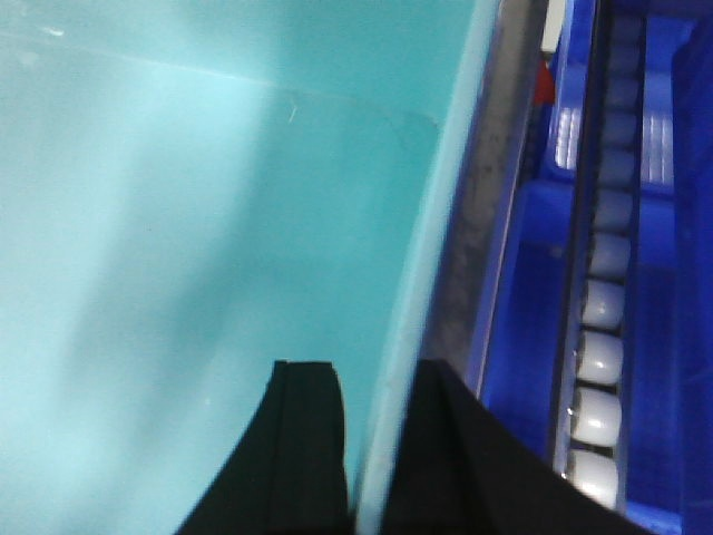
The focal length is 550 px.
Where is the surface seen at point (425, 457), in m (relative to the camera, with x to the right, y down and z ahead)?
(0.011, 0.033, 0.087)

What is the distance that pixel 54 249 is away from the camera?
0.210 meters

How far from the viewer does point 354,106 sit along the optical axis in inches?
8.75

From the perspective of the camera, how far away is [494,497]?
0.070 meters

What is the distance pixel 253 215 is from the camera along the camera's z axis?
0.209 m

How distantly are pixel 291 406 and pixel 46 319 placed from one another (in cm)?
15.4

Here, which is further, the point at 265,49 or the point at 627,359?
the point at 627,359

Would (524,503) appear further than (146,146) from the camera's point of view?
No

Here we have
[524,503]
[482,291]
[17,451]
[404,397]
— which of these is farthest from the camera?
[482,291]

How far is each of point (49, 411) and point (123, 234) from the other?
2.75 inches

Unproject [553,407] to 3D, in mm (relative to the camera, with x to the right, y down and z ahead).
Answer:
(117, 94, 329)

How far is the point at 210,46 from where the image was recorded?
0.707ft

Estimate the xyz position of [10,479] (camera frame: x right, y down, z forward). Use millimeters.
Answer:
(-123, 82, 197)

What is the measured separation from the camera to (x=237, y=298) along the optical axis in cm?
20.8

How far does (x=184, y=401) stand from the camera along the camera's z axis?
0.671 ft

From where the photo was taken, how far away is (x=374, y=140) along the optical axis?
0.724 ft

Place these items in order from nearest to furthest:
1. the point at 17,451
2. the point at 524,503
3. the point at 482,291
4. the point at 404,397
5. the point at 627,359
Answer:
the point at 524,503 < the point at 404,397 < the point at 17,451 < the point at 482,291 < the point at 627,359

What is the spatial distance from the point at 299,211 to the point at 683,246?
283 millimetres

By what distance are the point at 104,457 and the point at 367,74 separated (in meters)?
0.175

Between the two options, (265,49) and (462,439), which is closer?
(462,439)

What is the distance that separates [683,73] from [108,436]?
46.6 cm

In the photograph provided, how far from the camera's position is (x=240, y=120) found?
218mm

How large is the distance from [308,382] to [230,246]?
0.380ft
